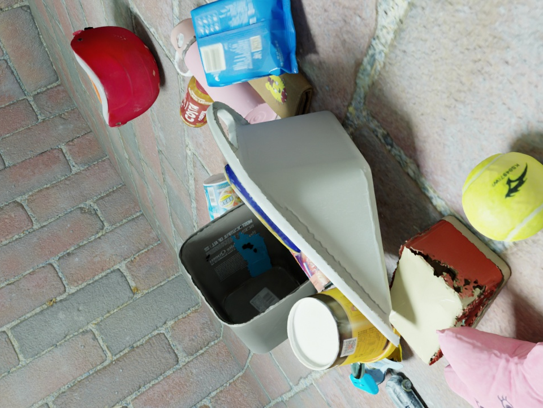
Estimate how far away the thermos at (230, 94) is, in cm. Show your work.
Edge pixels: (172, 28), (258, 123)
Actual span parallel to the image plane: about 18.3 cm
Span in pixels = sqrt((258 - 172)^2 + (123 - 28)^2) = 128 px
Focal length: about 520 px
Distance from the camera = focal length * actual span / span in pixels = 520 * 18.3 / 128 = 74.3 cm
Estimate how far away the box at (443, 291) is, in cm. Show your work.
Edge pixels: (482, 242), (396, 329)
Actual span parallel to the image plane: about 12.7 cm
Span in pixels = sqrt((482 - 396)^2 + (329 - 242)^2) = 122 px
Distance from the camera = focal length * actual span / span in pixels = 520 * 12.7 / 122 = 54.1 cm
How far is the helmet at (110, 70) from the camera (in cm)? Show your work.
Edge pixels: (87, 27), (130, 121)
Actual span parallel to the image plane: about 22.2 cm
Span in pixels = sqrt((130 - 87)^2 + (121 - 27)^2) = 103 px
Distance from the camera = focal length * actual span / span in pixels = 520 * 22.2 / 103 = 112.1 cm
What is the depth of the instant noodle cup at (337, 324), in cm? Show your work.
Edge pixels: (290, 344), (398, 345)
Actual span parallel to the image plane: about 14.5 cm
Span in pixels = sqrt((398 - 290)^2 + (345 - 344)^2) = 108 px
Distance from the camera = focal length * actual span / span in pixels = 520 * 14.5 / 108 = 69.8 cm
